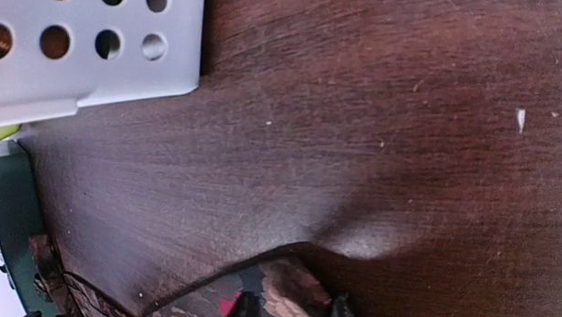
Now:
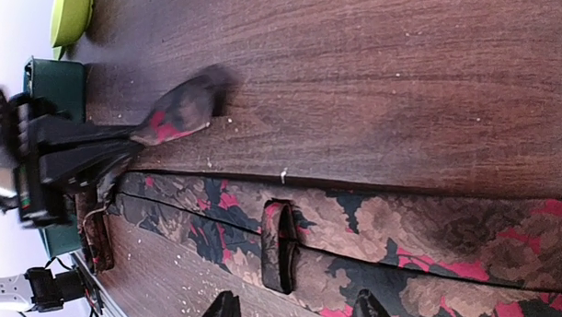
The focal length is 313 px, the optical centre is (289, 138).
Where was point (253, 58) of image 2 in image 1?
[161, 269]
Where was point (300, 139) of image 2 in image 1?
out of view
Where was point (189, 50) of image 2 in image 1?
[109, 222]
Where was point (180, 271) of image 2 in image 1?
out of view
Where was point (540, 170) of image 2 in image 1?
out of view
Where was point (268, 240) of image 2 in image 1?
out of view
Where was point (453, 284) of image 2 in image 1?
out of view
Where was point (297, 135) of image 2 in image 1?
out of view
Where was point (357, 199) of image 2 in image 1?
out of view
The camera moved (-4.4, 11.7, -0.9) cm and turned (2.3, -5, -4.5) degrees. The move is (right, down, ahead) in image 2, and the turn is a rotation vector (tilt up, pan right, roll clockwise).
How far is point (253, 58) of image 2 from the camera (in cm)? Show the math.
Same point in image 1: (161, 269)
Lens distortion: too large to triangulate
Estimated depth ≈ 16.6 cm
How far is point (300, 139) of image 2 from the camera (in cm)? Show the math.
Same point in image 1: out of view, so can't triangulate
Estimated depth ≈ 15.0 cm
